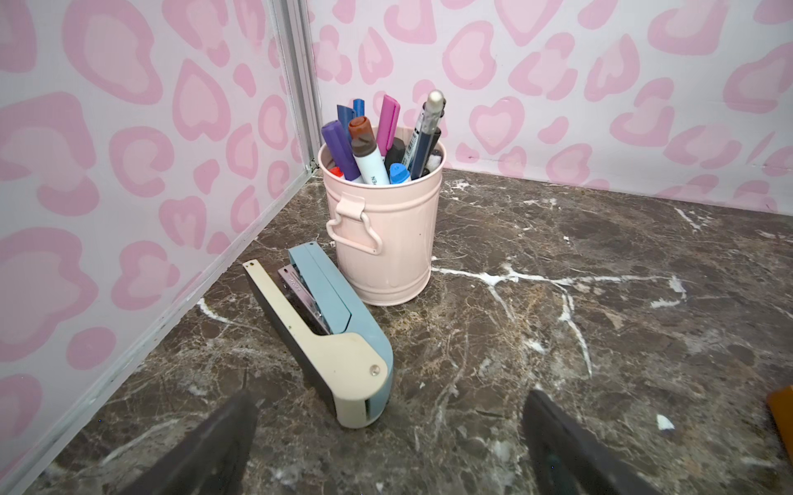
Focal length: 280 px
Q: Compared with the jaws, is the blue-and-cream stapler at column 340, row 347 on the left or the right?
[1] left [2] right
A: 1
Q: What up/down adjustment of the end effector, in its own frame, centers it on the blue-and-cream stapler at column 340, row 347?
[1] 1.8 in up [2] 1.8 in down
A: 2
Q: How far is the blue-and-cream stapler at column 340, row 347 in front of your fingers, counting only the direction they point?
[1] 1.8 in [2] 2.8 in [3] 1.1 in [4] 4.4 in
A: 2
